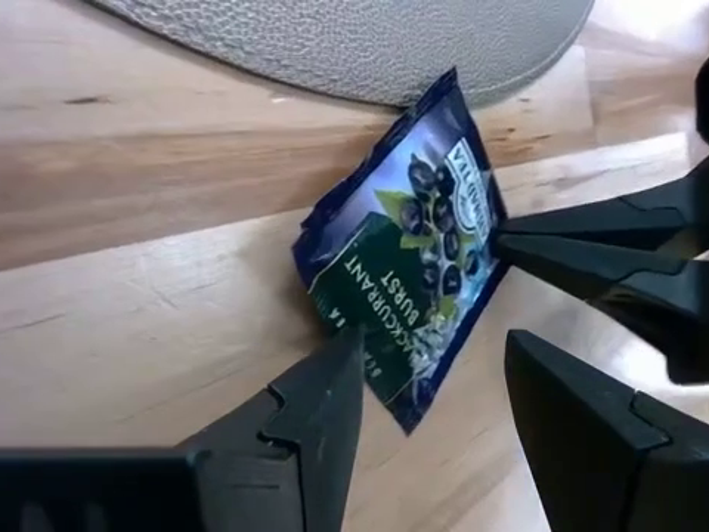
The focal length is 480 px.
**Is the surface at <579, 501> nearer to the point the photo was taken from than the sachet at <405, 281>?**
Yes.

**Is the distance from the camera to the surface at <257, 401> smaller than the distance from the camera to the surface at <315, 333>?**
Yes.

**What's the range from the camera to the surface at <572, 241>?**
Around 13.7 cm.

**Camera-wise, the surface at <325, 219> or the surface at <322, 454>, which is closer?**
The surface at <322, 454>.

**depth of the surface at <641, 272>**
Around 12.7 cm.

